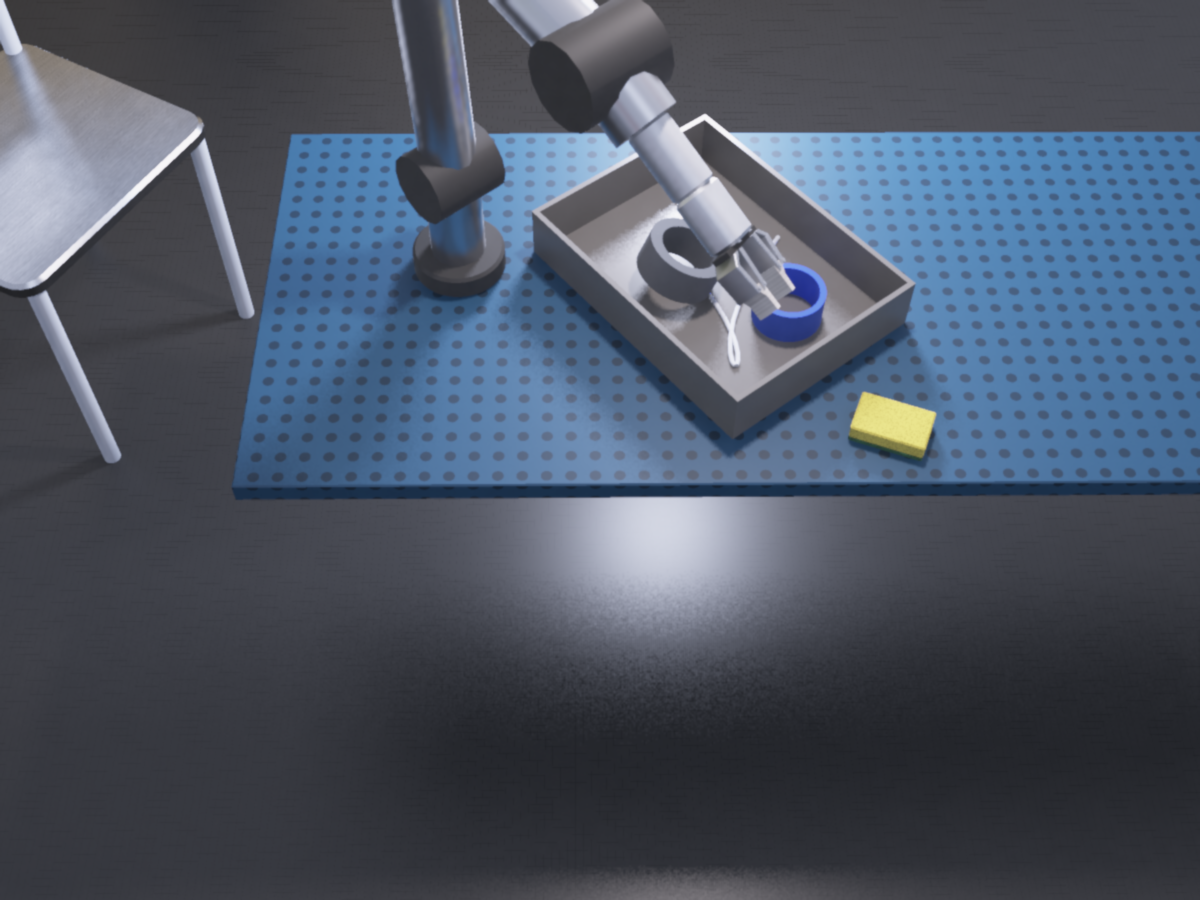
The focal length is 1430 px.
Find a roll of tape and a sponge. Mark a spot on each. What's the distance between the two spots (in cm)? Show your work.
Roll of tape: pixel (672, 272), depth ≈ 180.1 cm
Sponge: pixel (891, 426), depth ≈ 172.5 cm
Offset in the image plane ≈ 32.5 cm
Depth offset = 180.1 - 172.5 = 7.6 cm
Total distance = √(offset in the image plane² + depth offset²) = √(32.5² + 7.6²) = 33.4 cm
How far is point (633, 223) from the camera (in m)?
1.952
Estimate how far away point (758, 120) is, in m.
3.009
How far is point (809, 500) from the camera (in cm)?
245.1
